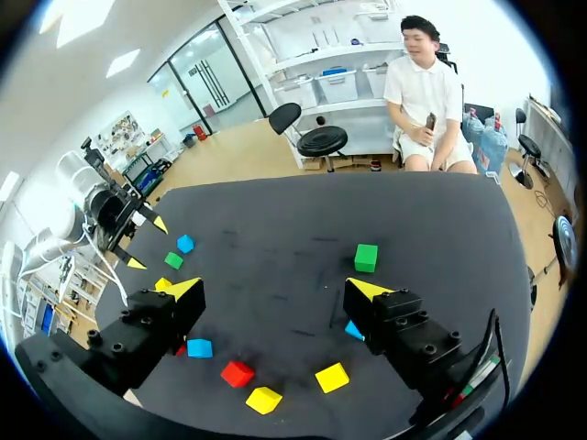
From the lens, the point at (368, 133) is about sixty-one inches away.
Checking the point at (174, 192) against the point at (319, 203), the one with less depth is the point at (319, 203).
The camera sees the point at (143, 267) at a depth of twelve inches.
